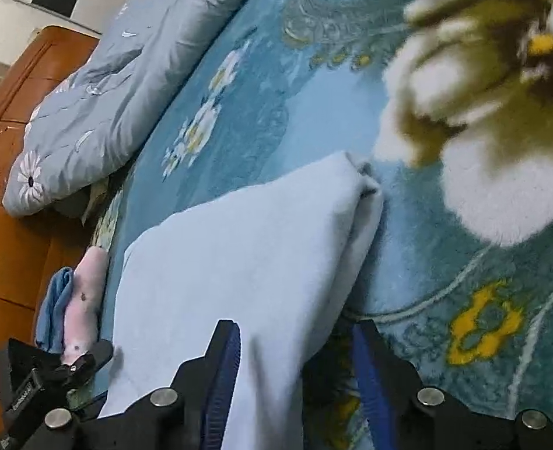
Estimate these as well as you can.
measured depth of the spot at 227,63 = 421 millimetres.
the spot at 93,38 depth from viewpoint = 1432 millimetres.
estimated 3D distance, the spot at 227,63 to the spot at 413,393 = 435 millimetres.
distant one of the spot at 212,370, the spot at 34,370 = The spot at 34,370.
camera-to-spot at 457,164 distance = 115 millimetres.
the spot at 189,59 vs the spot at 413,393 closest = The spot at 413,393.
